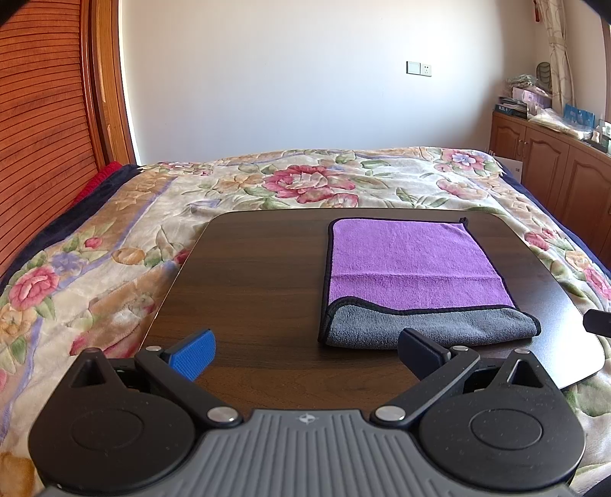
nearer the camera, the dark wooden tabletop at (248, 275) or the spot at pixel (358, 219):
the dark wooden tabletop at (248, 275)
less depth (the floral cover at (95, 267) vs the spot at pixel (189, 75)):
the floral cover at (95, 267)
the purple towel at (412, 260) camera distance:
41 centimeters
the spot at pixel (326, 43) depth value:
124 centimeters
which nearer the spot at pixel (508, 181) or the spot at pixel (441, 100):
the spot at pixel (508, 181)
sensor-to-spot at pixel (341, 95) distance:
141 centimeters
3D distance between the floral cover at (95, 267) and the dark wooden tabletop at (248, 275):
32 centimeters
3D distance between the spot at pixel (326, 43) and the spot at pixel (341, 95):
33 centimeters
